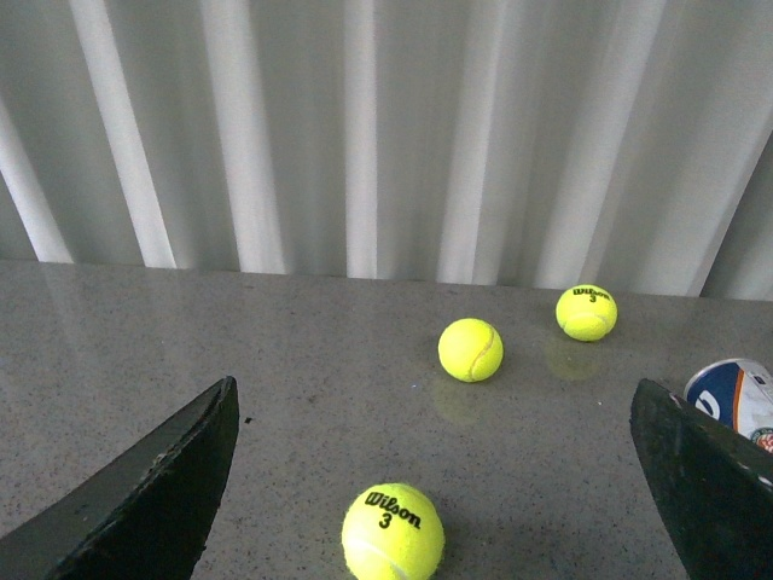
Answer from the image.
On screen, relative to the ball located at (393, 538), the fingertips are higher.
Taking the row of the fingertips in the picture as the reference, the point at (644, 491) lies below it.
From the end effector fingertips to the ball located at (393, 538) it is 9 inches.
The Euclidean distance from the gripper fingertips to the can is 14 inches.
